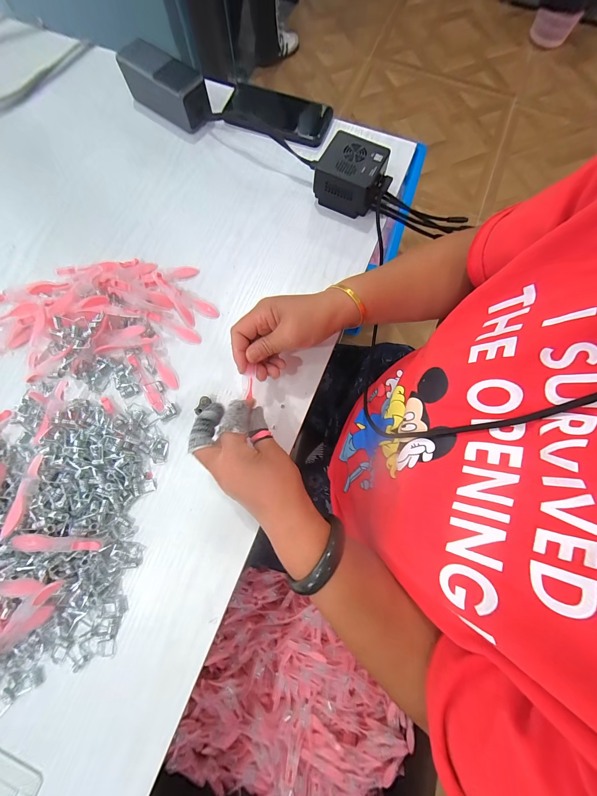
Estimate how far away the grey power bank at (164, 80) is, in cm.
42.9
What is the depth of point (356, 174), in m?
0.363
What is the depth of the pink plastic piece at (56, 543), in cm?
27.5
